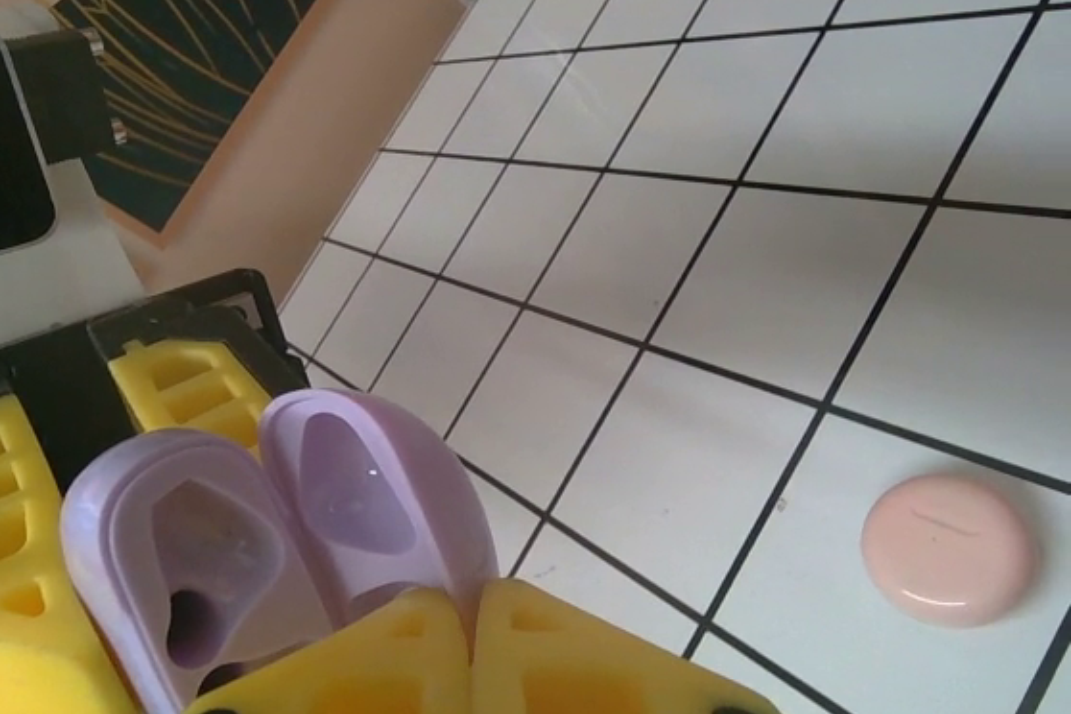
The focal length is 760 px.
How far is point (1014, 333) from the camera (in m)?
0.273
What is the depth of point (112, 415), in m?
0.139
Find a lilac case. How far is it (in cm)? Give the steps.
Position in the image: (215, 563)
Edge pixels: (86, 604), (466, 476)
Span in pixels = sqrt((466 - 86)^2 + (604 - 476)^2) = 401 px
Physical span ≈ 4.7 cm
Depth = focal length * physical span / span in pixels = 760 * 4.7 / 401 = 8.9 cm
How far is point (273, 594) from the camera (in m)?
0.092
